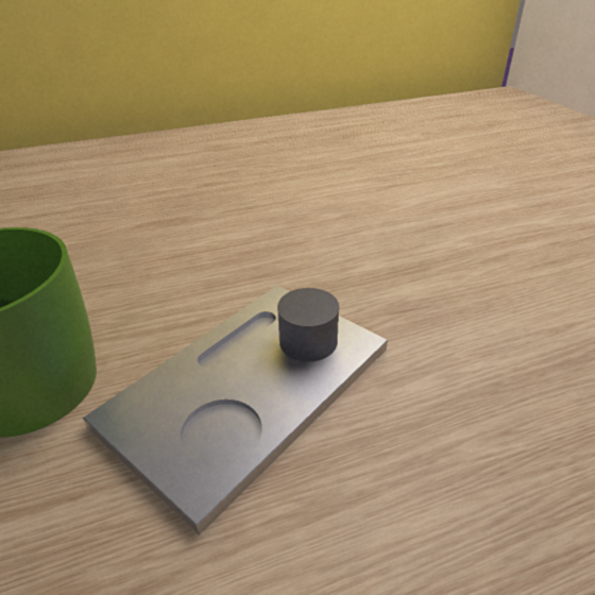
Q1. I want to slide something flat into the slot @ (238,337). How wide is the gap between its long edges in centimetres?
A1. ~1.4cm.

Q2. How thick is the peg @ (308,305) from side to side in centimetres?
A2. ~3.6cm.

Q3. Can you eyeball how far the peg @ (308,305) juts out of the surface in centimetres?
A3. ~2.8cm.

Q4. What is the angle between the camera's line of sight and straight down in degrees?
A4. ~53 degrees.

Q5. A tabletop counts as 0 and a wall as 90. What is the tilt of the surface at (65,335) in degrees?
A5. ~88 degrees.

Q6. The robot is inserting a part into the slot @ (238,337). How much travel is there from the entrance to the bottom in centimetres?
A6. ~0.5cm.

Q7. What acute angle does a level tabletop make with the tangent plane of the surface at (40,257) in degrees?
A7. ~89 degrees.

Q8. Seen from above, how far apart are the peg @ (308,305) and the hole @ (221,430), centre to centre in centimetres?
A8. ~8.1cm.

